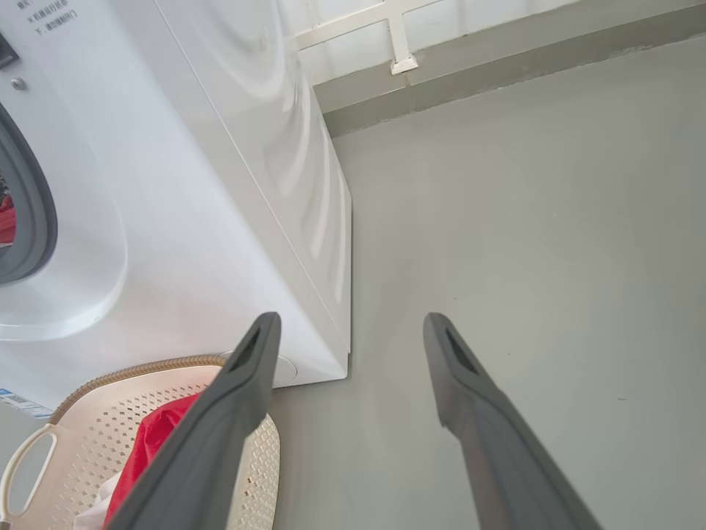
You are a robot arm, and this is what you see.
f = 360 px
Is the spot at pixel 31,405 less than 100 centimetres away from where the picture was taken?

Yep

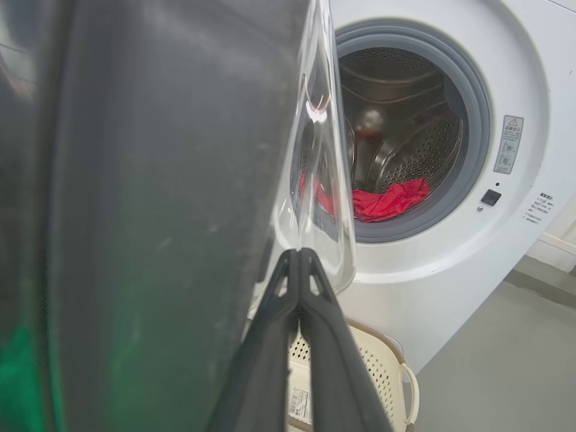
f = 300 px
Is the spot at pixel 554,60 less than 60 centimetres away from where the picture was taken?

Yep

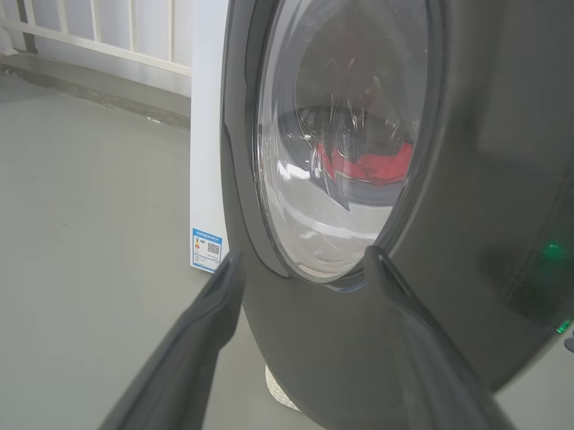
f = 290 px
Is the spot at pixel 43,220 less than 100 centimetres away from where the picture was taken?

Yep

